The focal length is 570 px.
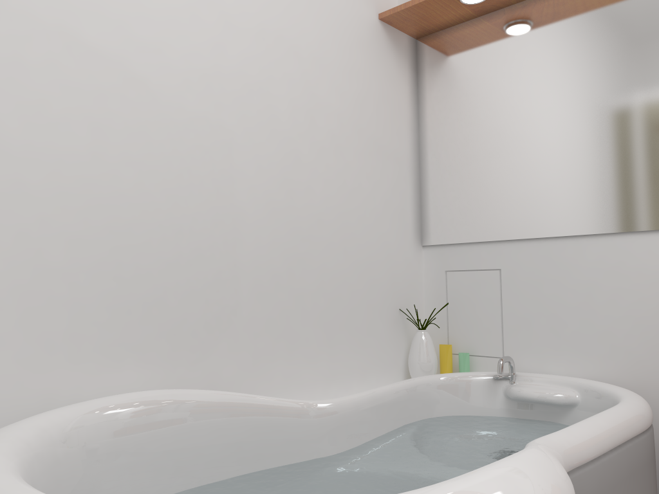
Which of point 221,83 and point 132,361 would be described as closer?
point 132,361

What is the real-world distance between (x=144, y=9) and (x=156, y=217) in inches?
21.4

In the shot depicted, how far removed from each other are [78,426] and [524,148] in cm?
171

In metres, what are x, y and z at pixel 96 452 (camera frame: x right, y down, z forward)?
(-0.46, 0.41, 1.14)

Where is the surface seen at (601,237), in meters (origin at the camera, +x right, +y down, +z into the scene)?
(0.91, -0.03, 1.91)

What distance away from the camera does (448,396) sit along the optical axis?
6.43ft

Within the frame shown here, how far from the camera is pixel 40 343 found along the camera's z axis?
4.11ft

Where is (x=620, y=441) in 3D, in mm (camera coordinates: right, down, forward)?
(667, 447, 1310)

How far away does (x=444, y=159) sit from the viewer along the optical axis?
7.62ft

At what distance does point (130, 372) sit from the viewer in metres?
1.40

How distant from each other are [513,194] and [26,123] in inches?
63.1

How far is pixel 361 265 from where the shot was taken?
2.08 meters

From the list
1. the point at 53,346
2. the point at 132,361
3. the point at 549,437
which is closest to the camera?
the point at 549,437

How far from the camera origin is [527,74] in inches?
82.6

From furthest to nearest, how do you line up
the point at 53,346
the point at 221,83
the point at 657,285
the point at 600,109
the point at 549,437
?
the point at 600,109 > the point at 657,285 > the point at 221,83 > the point at 53,346 > the point at 549,437

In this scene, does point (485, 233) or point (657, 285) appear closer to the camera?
point (657, 285)

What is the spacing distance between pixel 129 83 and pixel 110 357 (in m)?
0.68

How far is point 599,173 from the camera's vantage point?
1915mm

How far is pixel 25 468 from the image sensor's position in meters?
0.87

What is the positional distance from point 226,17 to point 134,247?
748 millimetres

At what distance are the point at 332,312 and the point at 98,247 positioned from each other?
84 centimetres

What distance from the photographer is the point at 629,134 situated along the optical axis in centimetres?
186

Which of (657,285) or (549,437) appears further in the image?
(657,285)
